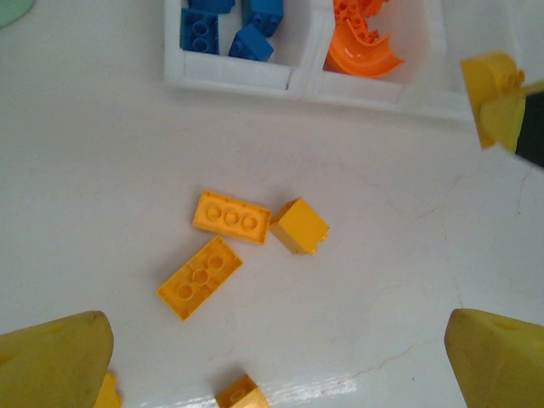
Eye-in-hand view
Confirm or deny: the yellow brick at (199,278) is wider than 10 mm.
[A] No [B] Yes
[B] Yes

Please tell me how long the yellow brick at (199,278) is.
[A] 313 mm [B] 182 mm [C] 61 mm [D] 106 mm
[C] 61 mm

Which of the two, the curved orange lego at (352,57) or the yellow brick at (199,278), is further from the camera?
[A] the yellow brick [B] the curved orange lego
[B] the curved orange lego

